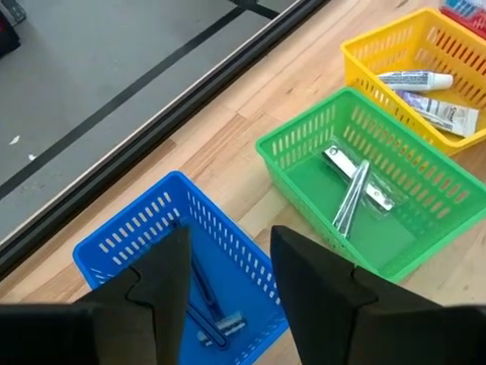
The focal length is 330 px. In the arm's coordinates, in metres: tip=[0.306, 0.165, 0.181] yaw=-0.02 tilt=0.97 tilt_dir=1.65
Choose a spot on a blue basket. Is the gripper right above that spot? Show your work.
Blue basket: at (237, 265)
Spot straight below the gripper: (248, 340)
Offset right in the picture ≈ -0.005 m
Offset up in the picture ≈ 0.061 m
Picture right, in the arm's axes = (cos(yaw), sin(yaw)) = (cos(-0.02), sin(-0.02)) = (1.000, -0.020)
Picture up, in the arm's axes = (-sin(yaw), cos(yaw)) = (0.020, 1.000)
Move = offset right × picture right + offset up × picture up = -0.005 × (1.000, -0.020) + 0.061 × (0.020, 1.000) = (-0.004, 0.061) m
Target = tip + move = (0.306, 0.165) + (-0.004, 0.061) = (0.302, 0.226) m
Length of the move = √((-0.004)² + 0.061²) = 0.061 m
Lined up (within 0.02 m)? 0.061 ≥ 0.02, so no
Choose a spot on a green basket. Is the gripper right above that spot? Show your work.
Green basket: at (444, 199)
Spot straight below the gripper: (248, 340)
Offset right in the picture ≈ 0.168 m
Offset up in the picture ≈ 0.096 m
Picture right, in the arm's axes = (cos(yaw), sin(yaw)) = (cos(-0.02), sin(-0.02)) = (1.000, -0.020)
Picture up, in the arm's axes = (-sin(yaw), cos(yaw)) = (0.020, 1.000)
Move = offset right × picture right + offset up × picture up = 0.168 × (1.000, -0.020) + 0.096 × (0.020, 1.000) = (0.170, 0.093) m
Target = tip + move = (0.306, 0.165) + (0.170, 0.093) = (0.476, 0.258) m
Length of the move = √(0.170² + 0.093²) = 0.194 m
Lined up (within 0.02 m)? 0.194 ≥ 0.02, so no
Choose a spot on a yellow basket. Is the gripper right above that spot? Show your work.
Yellow basket: at (424, 42)
Spot straight below the gripper: (248, 340)
Offset right in the picture ≈ 0.217 m
Offset up in the picture ≈ 0.286 m
Picture right, in the arm's axes = (cos(yaw), sin(yaw)) = (cos(-0.02), sin(-0.02)) = (1.000, -0.020)
Picture up, in the arm's axes = (-sin(yaw), cos(yaw)) = (0.020, 1.000)
Move = offset right × picture right + offset up × picture up = 0.217 × (1.000, -0.020) + 0.286 × (0.020, 1.000) = (0.223, 0.282) m
Target = tip + move = (0.306, 0.165) + (0.223, 0.282) = (0.529, 0.447) m
Length of the move = √(0.223² + 0.282²) = 0.360 m
Lined up (within 0.02 m)? 0.360 ≥ 0.02, so no
